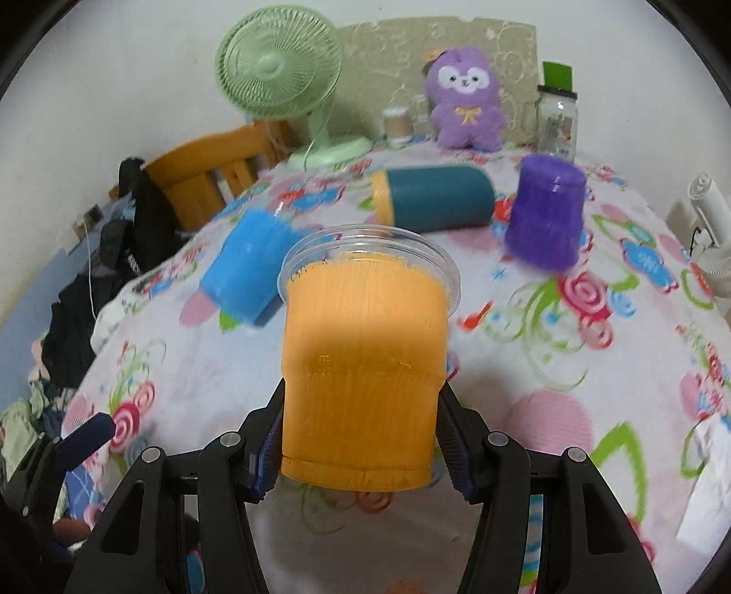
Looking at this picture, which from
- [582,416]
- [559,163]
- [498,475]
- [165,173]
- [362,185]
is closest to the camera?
[498,475]

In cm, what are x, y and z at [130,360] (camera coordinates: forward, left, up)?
(20.6, 23.1, -4.7)

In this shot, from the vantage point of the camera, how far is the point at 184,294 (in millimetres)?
260

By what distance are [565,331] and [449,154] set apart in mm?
379

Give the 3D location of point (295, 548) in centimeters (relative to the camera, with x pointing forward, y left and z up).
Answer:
(9.7, 3.3, -11.4)

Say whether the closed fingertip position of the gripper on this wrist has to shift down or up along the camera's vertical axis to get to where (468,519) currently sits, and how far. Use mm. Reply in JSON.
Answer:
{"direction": "down", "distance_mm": 57}

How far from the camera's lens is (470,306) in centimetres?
18.0

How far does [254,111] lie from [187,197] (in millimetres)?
547

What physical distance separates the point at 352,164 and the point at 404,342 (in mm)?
438

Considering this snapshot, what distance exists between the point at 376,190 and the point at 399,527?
23.0 centimetres

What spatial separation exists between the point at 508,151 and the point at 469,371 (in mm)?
463

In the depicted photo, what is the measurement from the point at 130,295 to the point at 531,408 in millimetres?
629

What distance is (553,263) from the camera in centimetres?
17.3

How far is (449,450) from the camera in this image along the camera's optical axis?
8.2 cm

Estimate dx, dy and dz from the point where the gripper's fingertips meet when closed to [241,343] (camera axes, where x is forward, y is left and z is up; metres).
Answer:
(0.066, 0.092, 0.014)

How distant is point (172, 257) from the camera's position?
2.544 feet

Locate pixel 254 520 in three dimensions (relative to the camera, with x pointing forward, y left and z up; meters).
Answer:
(0.108, 0.056, -0.108)

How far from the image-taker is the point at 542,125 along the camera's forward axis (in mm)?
312

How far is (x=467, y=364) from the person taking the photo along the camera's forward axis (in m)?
0.15

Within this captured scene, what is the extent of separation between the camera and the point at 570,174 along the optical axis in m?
0.14

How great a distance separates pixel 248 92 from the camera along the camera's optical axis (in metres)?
0.32

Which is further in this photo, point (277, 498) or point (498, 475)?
point (277, 498)

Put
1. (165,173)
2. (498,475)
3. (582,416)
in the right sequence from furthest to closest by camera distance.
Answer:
1. (165,173)
2. (582,416)
3. (498,475)

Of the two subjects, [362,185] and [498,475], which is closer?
[498,475]

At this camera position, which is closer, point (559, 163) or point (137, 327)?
point (559, 163)

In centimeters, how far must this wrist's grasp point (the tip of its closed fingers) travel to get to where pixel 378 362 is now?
5.6

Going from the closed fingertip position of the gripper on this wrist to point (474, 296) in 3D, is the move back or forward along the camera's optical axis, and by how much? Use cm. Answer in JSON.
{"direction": "forward", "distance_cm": 5.7}
